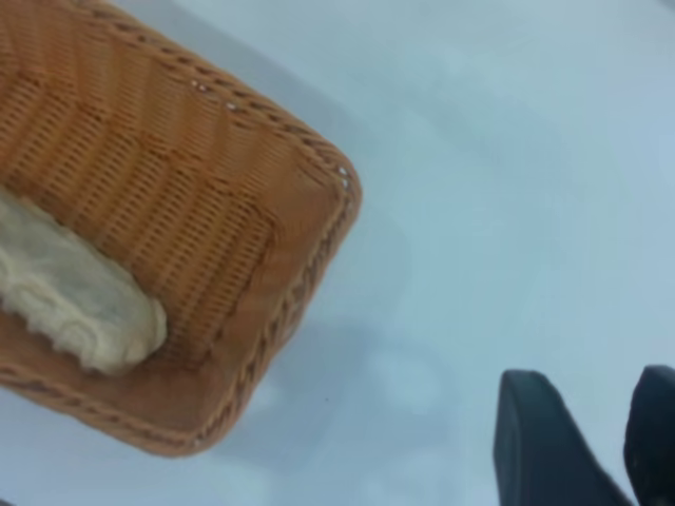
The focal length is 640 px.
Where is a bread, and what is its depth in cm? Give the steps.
Position in the image: (75, 295)
Edge pixels: (34, 332), (94, 247)
Apparent size = sqrt((94 - 34)**2 + (332 - 247)**2) = 104 px
Actual size ~ 6.2 cm
Depth = focal length * actual size / apparent size = 640 * 6.2 / 104 = 38.2 cm
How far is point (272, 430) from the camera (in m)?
0.437
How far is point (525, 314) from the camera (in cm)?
48.1
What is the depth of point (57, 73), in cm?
41.6
